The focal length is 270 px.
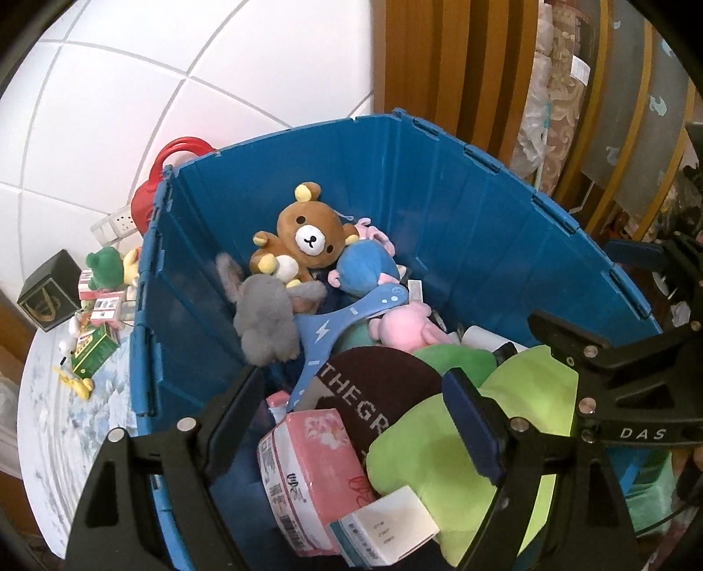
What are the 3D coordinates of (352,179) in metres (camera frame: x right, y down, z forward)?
(0.006, -0.208, 0.454)

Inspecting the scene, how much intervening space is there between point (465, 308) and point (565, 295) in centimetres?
17.9

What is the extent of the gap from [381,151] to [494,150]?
491 mm

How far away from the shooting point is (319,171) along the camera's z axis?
1.360ft

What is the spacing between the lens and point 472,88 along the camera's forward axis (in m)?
0.473

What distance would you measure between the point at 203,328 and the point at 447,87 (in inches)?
26.27

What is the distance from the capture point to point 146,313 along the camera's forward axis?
14.3 cm

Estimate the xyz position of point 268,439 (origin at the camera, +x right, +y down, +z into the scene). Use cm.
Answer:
(-6.3, 11.3, 18.4)

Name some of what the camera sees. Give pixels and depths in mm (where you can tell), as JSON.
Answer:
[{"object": "lime-green plush", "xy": [531, 392], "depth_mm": 135}, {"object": "fluffy grey plush", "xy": [264, 321], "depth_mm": 321}, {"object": "brown bear", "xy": [308, 237], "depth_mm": 382}, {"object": "black box", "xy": [48, 294]}, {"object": "pink tissue pack", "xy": [308, 457], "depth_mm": 155}, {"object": "pale table", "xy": [44, 417]}]

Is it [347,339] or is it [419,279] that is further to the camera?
[419,279]

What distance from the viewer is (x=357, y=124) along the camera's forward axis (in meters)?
0.381

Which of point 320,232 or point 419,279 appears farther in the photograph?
point 419,279

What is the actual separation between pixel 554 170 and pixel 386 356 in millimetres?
1058

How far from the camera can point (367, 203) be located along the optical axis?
503 millimetres

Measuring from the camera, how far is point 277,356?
0.327 metres

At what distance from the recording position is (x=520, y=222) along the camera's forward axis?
25.0 centimetres

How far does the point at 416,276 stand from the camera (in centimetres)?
49.0

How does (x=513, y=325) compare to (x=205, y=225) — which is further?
(x=205, y=225)
